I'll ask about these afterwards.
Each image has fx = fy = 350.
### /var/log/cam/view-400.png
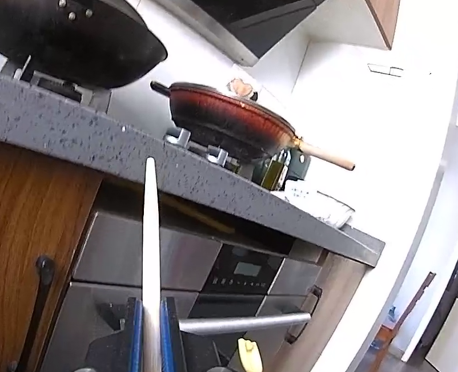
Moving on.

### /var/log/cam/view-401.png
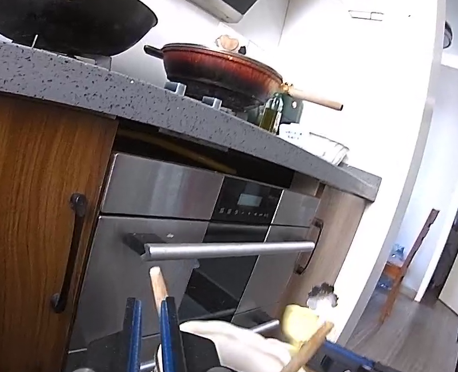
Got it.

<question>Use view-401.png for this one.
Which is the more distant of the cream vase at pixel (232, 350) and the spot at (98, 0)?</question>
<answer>Checking the cream vase at pixel (232, 350) against the spot at (98, 0), the farther from the camera turns out to be the spot at (98, 0).</answer>
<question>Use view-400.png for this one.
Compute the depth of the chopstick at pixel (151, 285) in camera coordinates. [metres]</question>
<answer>From where the picture was taken, the chopstick at pixel (151, 285) is about 0.123 meters away.</answer>
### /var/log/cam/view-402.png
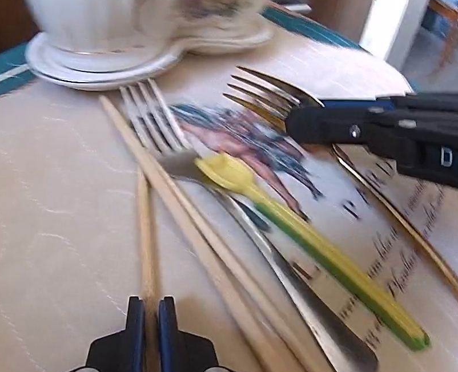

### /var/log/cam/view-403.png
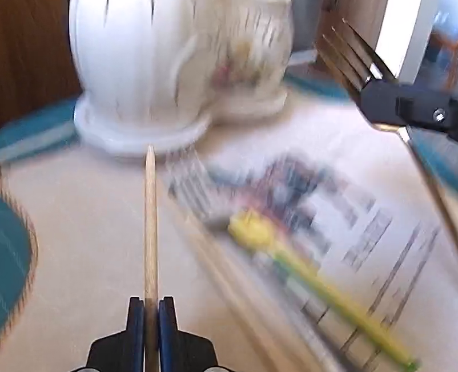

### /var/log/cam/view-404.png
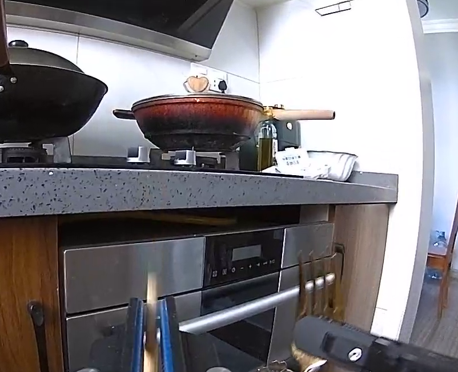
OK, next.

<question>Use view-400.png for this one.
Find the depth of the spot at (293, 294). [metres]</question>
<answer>The image puts the spot at (293, 294) at a depth of 0.709 meters.</answer>
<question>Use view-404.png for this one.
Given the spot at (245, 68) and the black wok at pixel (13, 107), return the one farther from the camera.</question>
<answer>Of the spot at (245, 68) and the black wok at pixel (13, 107), the more distant from the viewpoint is the spot at (245, 68).</answer>
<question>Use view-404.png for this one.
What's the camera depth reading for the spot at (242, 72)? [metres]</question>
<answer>The spot at (242, 72) sits 1.373 meters from the camera.</answer>
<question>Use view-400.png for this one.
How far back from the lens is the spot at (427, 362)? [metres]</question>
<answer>The camera sees the spot at (427, 362) at a depth of 3.416 meters.</answer>
